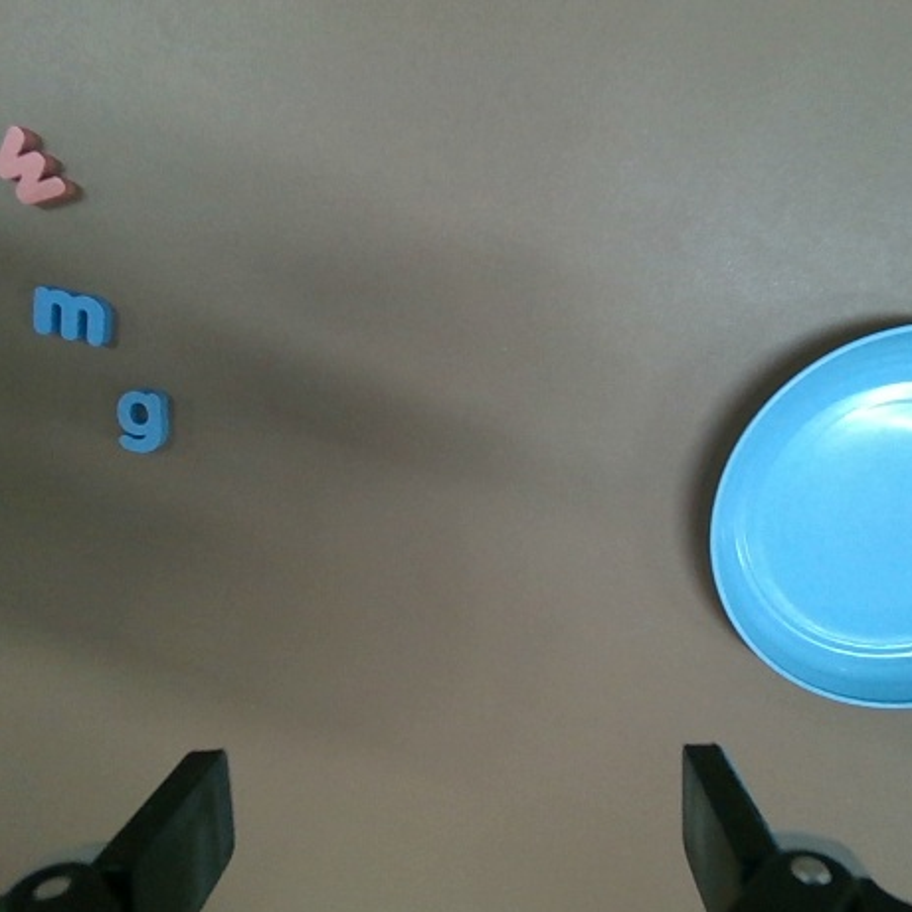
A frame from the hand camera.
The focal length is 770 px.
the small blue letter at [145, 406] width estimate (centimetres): 3
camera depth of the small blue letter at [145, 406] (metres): 0.39
